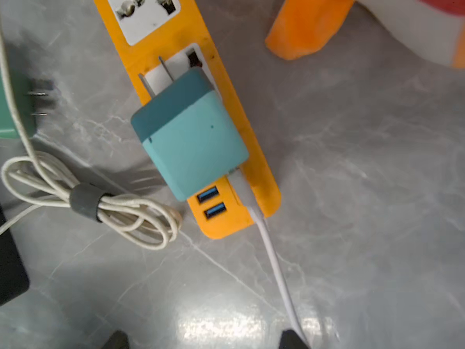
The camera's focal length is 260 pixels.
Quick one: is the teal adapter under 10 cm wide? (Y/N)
Y
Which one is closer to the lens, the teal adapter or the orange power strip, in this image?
The teal adapter
